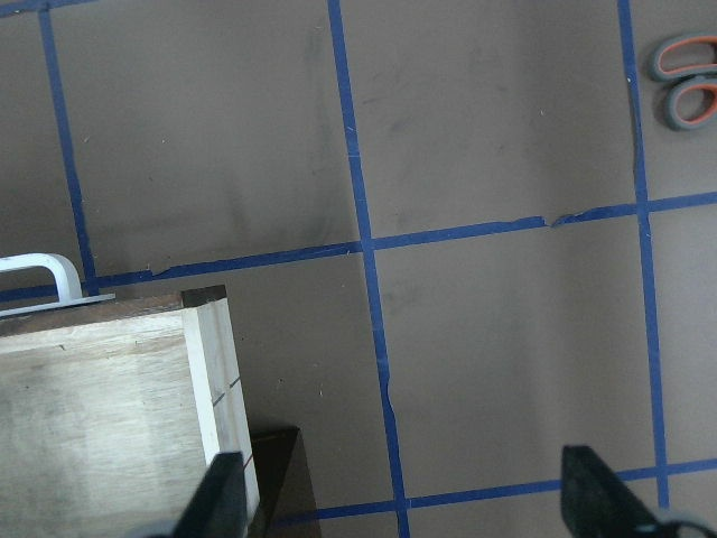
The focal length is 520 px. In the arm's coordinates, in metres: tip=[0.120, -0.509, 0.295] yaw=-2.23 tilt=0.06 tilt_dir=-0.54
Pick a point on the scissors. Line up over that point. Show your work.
Scissors: pixel (698, 77)
Spot straight below the gripper: (380, 321)
Gap right in the image: about 0.264 m
Gap up in the image: about 0.200 m
Image right, in the arm's axes = (cos(yaw), sin(yaw)) = (cos(-2.23), sin(-2.23)) = (-0.612, -0.790)
Image up, in the arm's axes = (-sin(yaw), cos(yaw)) = (0.790, -0.612)
Move = gap right * image right + gap up * image up = 0.264 * (-0.612, -0.790) + 0.200 * (0.790, -0.612) = (-0.004, -0.331) m
New position = tip + move = (0.120, -0.509) + (-0.004, -0.331) = (0.116, -0.840) m
Distance to move = sqrt((-0.004)^2 + (-0.331)^2) = 0.331 m
Lined up before moving (within 0.02 m)? 0.331 >= 0.02, so no
